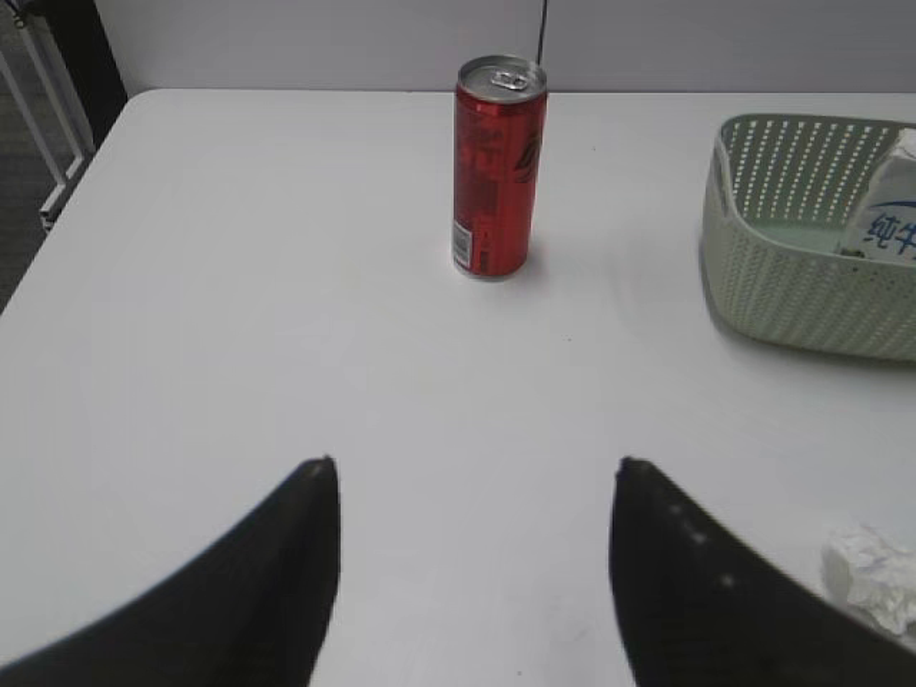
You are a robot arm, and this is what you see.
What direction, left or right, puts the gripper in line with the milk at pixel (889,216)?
right

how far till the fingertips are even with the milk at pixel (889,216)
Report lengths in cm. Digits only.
35

